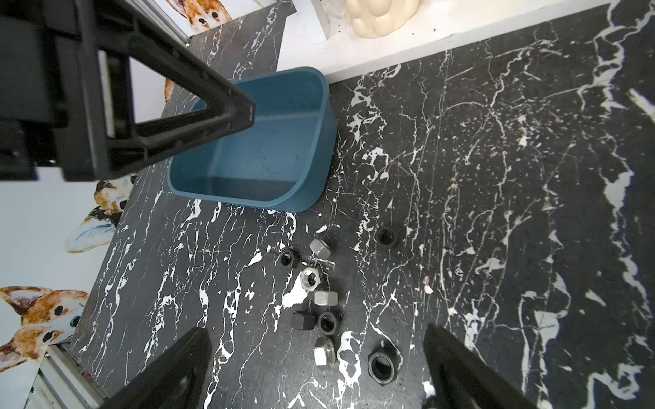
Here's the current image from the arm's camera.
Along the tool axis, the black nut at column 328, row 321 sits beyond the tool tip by 0.102 m.
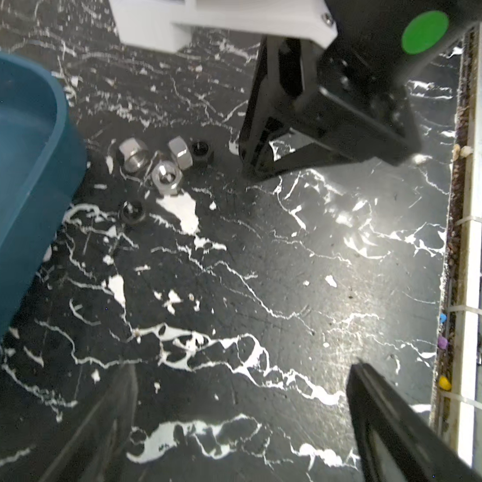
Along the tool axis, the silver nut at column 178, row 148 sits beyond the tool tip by 0.169 m.
